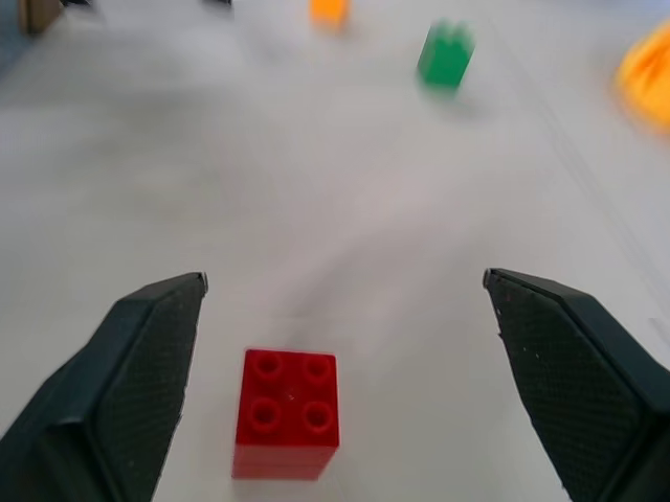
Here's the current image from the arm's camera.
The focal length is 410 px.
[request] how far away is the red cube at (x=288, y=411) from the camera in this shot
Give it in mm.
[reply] Maybe 130 mm.
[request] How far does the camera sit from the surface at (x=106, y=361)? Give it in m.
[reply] The surface at (x=106, y=361) sits about 0.061 m away.
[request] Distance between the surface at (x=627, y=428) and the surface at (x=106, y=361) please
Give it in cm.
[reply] roughly 7.7 cm
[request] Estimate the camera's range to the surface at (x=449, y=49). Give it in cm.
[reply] Close to 34.3 cm.
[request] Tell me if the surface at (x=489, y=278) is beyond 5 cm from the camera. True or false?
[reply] true
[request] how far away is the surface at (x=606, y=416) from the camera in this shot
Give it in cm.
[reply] The surface at (x=606, y=416) sits about 6.2 cm away.
